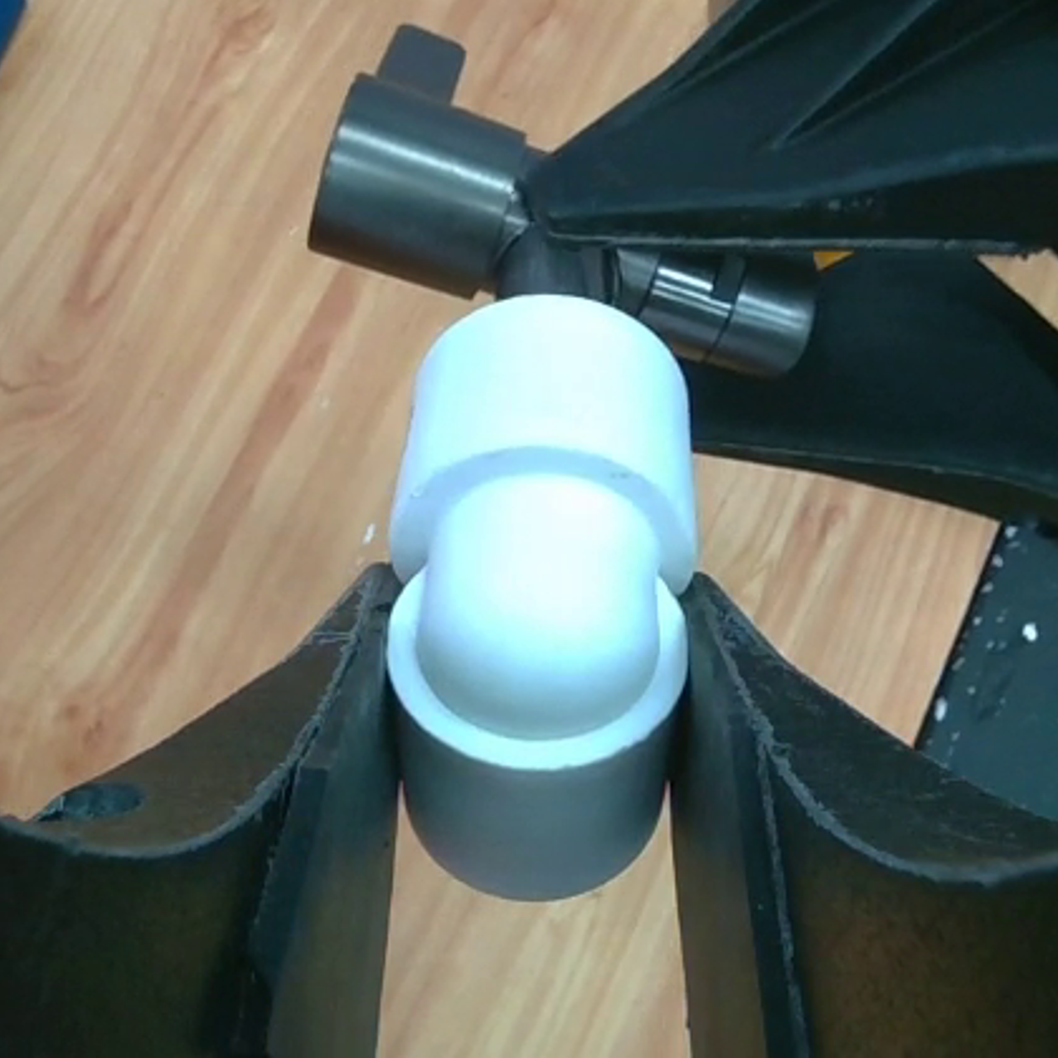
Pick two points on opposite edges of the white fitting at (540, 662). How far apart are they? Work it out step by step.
Physical span ≈ 7.0 cm
Endpoints: (535, 898), (549, 296)
Span in the image = √((549 - 535)² + (898 - 296)²) = 602 px
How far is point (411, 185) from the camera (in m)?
0.162
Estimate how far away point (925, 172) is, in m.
0.134
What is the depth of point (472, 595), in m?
0.110
